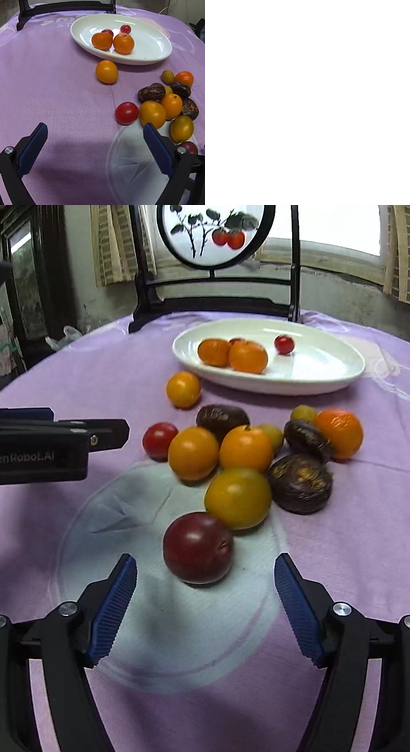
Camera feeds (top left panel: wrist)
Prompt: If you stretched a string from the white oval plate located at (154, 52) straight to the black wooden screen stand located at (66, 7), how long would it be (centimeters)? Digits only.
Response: 34.6

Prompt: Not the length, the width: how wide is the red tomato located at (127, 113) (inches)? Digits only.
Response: 1.3

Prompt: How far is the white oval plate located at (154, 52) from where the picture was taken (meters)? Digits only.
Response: 0.270

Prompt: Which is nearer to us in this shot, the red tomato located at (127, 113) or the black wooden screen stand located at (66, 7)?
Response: red tomato

